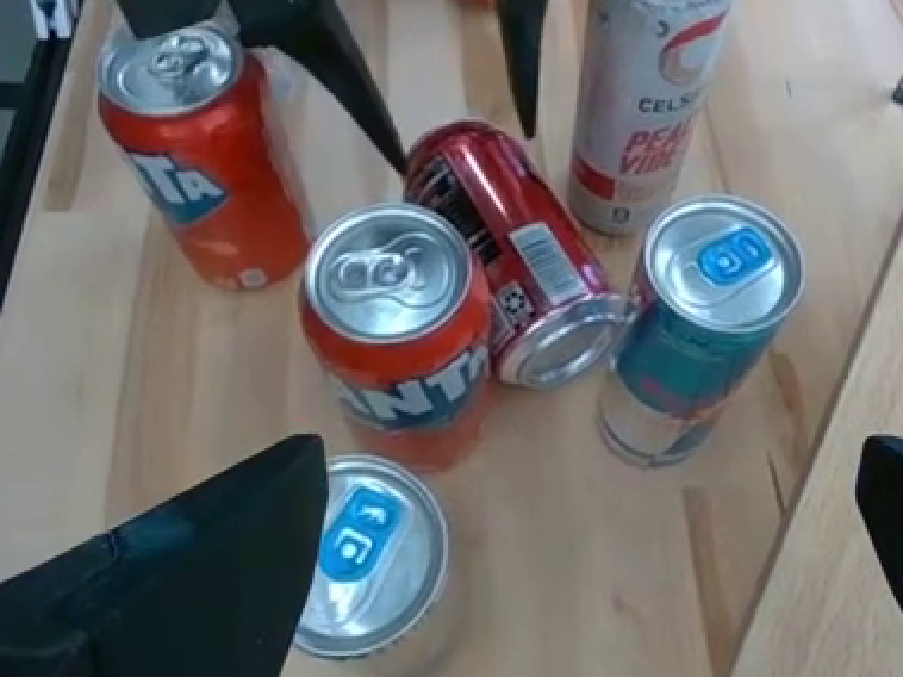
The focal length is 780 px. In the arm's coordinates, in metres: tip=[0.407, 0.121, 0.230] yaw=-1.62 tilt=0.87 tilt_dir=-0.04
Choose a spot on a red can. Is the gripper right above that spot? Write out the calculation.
Red can: at (187, 113)
Where the gripper would land: (571, 673)
Gap right in the image ~ -0.141 m
Gap up in the image ~ 0.173 m
Image right, in the arm's axes = (cos(yaw), sin(yaw)) = (cos(-1.62), sin(-1.62)) = (-0.049, -0.999)
Image up, in the arm's axes = (-sin(yaw), cos(yaw)) = (0.999, -0.049)
Move = gap right * image right + gap up * image up = -0.141 * (-0.049, -0.999) + 0.173 * (0.999, -0.049) = (0.180, 0.132) m
Target = tip + move = (0.407, 0.121) + (0.180, 0.132) = (0.587, 0.253) m
Length of the move = sqrt(0.180**2 + 0.132**2) = 0.223 m
Lined up (within 0.02 m)? 0.223 >= 0.02, so no
